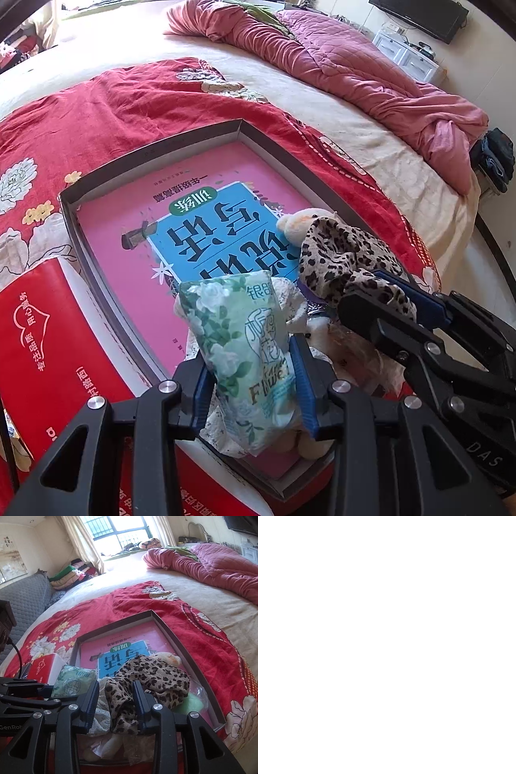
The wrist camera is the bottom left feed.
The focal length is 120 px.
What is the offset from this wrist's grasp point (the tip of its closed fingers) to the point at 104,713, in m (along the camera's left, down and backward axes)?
(0.017, 0.040, -0.006)

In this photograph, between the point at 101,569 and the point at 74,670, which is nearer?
the point at 74,670

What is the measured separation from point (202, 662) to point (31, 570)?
2431 mm

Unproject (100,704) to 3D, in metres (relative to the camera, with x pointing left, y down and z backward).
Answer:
(0.035, 0.076, -0.140)

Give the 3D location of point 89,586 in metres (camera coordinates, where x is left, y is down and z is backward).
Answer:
(0.386, -0.614, -1.121)

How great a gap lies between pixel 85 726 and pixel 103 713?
0.08 m

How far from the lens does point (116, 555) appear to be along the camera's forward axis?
227.5 centimetres

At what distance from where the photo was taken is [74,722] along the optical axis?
0.06m

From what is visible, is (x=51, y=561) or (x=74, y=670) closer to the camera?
(x=74, y=670)

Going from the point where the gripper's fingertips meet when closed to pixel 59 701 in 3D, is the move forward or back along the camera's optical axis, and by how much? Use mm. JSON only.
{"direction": "back", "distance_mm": 32}

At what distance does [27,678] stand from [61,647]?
0.664 ft

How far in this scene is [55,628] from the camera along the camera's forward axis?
21.38 inches

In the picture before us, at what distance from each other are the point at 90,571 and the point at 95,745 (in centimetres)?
250.1

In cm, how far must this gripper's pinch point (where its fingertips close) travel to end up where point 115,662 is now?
12.8

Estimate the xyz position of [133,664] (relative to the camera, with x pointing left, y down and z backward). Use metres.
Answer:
(-0.006, 0.023, -0.148)

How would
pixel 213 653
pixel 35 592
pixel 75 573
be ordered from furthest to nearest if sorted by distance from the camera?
1. pixel 75 573
2. pixel 35 592
3. pixel 213 653

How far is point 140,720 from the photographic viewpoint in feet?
0.23

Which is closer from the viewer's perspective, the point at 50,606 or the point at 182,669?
the point at 182,669

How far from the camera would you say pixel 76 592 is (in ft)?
3.71

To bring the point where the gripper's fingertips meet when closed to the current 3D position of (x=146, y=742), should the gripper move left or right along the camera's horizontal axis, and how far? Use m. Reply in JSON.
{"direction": "right", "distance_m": 0.031}

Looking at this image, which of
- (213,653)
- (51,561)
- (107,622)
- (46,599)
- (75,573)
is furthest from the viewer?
(51,561)

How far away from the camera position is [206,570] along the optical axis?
0.42m

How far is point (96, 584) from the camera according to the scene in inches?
42.95

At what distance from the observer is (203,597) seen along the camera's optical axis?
0.37 metres

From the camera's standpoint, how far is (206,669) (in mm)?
178

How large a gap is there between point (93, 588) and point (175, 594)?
2.482 feet

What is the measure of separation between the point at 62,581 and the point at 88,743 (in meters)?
2.07
